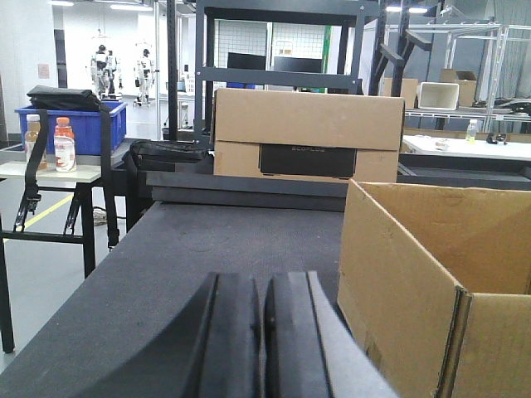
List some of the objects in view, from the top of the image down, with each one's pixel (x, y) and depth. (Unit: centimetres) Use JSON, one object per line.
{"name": "black bag", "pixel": [41, 96], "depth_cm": 148.6}
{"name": "plastic bottle", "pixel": [33, 123], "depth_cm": 142.8}
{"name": "blue plastic crate", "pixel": [85, 125], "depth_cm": 148.6}
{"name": "closed cardboard box", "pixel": [258, 133], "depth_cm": 103.3}
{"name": "plastic bottle", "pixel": [64, 136], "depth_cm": 138.4}
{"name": "black bag", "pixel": [143, 155], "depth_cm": 146.2}
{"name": "closed cardboard box", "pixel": [435, 282], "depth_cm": 33.4}

